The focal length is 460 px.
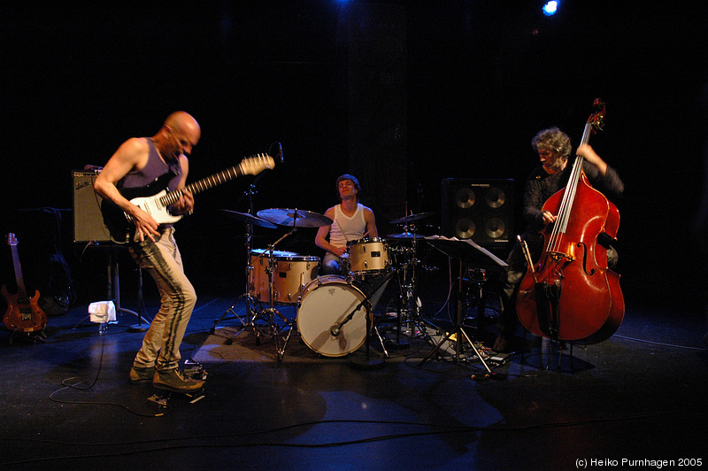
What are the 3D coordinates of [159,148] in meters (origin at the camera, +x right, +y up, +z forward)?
(-1.35, 0.61, 3.24)

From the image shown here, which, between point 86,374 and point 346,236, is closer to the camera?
point 86,374

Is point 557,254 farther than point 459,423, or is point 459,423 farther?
point 557,254

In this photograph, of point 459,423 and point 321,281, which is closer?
point 459,423

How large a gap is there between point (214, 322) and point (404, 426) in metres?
3.25

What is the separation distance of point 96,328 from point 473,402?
13.7 feet

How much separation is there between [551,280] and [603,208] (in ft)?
2.04

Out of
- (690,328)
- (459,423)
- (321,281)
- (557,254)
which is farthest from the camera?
(690,328)

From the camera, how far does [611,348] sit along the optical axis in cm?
436

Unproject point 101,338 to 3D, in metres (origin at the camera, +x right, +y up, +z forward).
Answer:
(-2.56, -1.05, 4.71)

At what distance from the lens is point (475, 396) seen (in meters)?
3.20

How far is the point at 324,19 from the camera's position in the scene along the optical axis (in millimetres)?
7641

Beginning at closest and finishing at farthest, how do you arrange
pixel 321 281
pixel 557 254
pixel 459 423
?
pixel 459 423 → pixel 557 254 → pixel 321 281

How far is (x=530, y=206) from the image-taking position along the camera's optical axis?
162 inches

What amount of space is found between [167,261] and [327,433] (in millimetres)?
1551

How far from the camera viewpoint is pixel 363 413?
115 inches

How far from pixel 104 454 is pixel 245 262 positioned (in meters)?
5.79

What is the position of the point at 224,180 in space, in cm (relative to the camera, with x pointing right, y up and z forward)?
(-94, 40, 338)

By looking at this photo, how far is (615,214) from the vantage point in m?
3.31

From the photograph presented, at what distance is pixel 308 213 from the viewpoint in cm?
439

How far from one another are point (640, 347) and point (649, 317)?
55.3 inches

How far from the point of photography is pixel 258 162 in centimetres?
353

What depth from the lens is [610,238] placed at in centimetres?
333
